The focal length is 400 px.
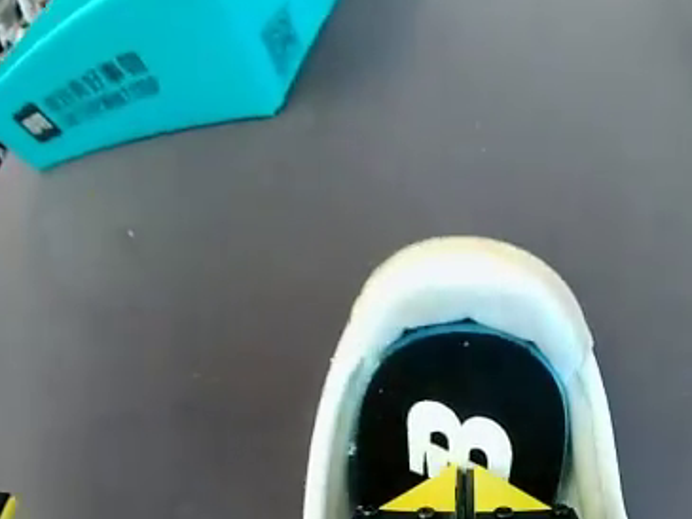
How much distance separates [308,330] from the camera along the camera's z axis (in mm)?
203

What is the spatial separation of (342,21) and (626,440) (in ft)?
1.188

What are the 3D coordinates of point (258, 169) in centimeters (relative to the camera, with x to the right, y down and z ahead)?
(-5.9, -5.9, 25.4)

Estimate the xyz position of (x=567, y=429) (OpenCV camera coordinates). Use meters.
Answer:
(0.054, 0.042, 0.082)

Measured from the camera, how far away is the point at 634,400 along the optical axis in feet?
0.476

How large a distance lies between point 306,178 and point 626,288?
0.628 ft

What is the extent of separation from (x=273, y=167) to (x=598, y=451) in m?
0.232

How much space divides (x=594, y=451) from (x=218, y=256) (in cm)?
21.8

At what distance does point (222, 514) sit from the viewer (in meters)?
0.180

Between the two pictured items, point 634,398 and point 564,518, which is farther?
point 634,398

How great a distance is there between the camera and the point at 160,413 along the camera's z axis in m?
0.212

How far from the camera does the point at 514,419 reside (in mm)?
86

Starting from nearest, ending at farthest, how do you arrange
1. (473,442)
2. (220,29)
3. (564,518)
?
(564,518) → (473,442) → (220,29)

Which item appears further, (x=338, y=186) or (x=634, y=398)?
(x=338, y=186)

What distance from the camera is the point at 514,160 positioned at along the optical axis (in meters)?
0.210

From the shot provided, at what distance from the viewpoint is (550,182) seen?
0.653 feet

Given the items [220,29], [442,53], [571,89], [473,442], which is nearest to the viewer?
[473,442]

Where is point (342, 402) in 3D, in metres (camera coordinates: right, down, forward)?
(-0.002, 0.036, 0.099)

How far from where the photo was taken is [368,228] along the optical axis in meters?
0.216

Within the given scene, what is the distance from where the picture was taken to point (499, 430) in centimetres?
8.7

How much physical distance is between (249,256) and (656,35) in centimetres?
36.7

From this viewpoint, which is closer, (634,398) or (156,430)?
(634,398)

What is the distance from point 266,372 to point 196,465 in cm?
7.1
